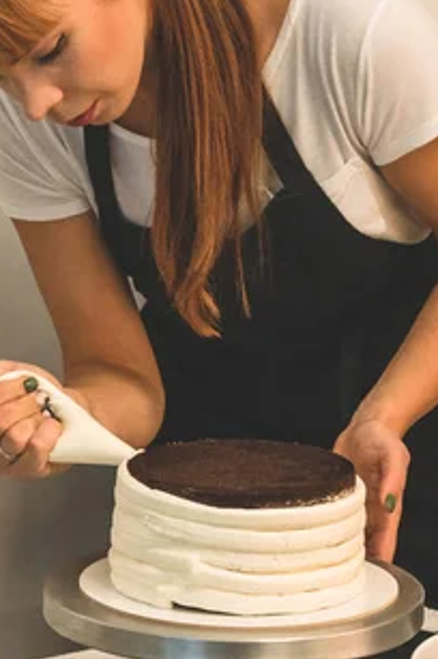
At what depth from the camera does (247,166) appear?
1.88m

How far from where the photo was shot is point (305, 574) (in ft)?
4.84

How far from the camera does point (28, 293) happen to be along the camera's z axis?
2.36 meters

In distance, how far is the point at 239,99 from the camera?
1.85m

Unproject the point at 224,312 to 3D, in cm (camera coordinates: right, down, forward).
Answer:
(1, -2, 210)

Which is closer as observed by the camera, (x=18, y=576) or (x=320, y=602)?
(x=320, y=602)

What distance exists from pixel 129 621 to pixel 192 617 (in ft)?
0.17

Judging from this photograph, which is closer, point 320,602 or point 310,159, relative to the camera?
point 320,602

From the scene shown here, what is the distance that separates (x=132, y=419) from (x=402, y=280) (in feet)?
1.25

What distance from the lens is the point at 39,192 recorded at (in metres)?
2.00

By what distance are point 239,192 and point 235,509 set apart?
53cm

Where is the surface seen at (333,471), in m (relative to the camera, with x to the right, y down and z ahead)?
(0.10, 0.13, 1.55)

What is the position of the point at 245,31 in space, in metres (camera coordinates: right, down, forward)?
(0.03, -0.31, 1.84)

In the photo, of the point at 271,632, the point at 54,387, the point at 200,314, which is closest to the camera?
the point at 271,632

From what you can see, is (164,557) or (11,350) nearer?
(164,557)

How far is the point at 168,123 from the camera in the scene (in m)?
1.83

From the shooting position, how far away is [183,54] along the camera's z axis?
5.87 ft

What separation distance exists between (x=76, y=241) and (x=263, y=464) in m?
0.53

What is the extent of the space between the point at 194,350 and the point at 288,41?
0.46m

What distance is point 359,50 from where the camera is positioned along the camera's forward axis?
1864 mm

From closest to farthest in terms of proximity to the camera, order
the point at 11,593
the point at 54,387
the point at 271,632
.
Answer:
the point at 271,632, the point at 54,387, the point at 11,593

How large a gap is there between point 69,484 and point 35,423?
0.78 m

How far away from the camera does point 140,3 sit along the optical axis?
1.74m
